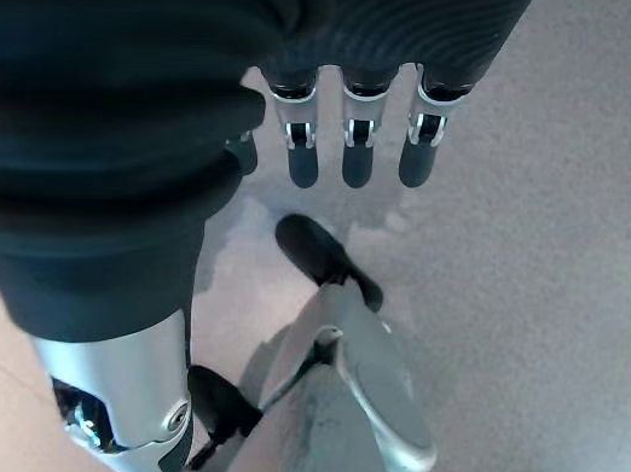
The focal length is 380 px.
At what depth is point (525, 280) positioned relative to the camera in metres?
0.54

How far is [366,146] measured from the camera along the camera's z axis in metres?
0.20

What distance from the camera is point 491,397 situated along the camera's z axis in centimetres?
55.5

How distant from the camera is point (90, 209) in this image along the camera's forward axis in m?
0.06

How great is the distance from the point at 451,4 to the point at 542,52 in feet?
1.86

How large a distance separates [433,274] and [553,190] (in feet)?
0.65

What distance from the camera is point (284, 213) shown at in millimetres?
590

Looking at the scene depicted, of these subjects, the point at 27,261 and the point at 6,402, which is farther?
the point at 6,402

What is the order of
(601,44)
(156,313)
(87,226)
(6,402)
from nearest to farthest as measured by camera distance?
(87,226)
(156,313)
(601,44)
(6,402)

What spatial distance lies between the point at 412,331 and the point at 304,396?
1.284 ft

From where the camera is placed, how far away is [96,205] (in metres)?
0.06

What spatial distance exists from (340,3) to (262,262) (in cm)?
53.3

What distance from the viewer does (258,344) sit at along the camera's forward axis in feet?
1.97

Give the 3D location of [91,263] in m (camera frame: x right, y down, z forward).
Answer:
(-0.041, 0.005, 0.070)

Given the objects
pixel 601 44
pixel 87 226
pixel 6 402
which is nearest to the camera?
pixel 87 226

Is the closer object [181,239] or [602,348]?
[181,239]

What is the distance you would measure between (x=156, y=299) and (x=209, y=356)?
0.57 m

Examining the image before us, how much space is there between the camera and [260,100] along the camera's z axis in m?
0.08

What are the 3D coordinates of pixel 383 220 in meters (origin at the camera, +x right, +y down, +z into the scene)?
(0.102, -0.023, 0.568)

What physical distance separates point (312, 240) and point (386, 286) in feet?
0.43

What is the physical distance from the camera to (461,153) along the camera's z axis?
55.0cm

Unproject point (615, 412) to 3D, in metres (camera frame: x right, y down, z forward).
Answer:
(0.435, 0.255, 0.533)

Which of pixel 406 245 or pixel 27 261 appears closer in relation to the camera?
pixel 27 261
